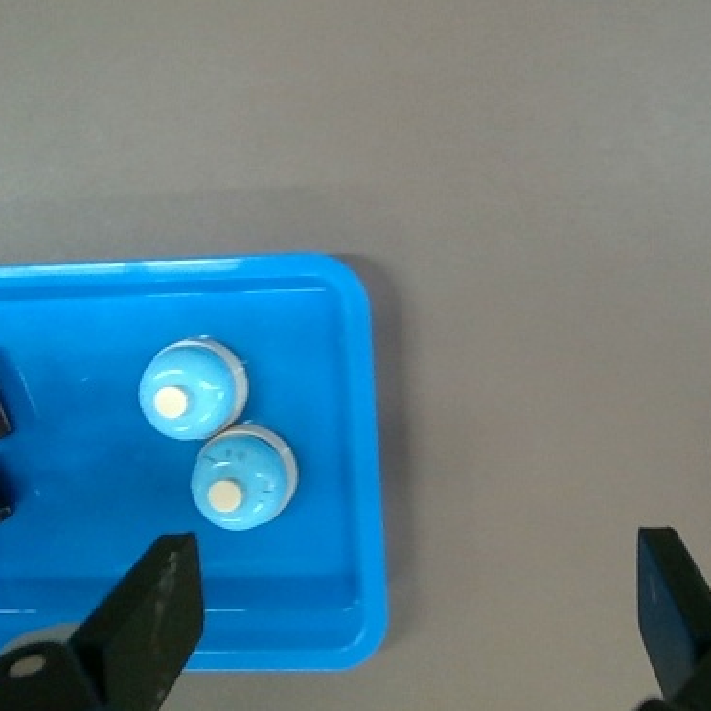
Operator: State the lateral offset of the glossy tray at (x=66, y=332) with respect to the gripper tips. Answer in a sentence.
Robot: The left-right offset of the glossy tray at (x=66, y=332) with respect to the end effector is 253 mm left.
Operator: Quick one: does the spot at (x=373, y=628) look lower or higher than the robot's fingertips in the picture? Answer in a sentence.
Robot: The spot at (x=373, y=628) is lower in the picture.
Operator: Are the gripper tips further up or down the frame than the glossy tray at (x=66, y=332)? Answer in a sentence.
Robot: The gripper tips are further down in the frame.
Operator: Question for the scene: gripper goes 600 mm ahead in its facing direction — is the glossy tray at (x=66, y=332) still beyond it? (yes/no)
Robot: no
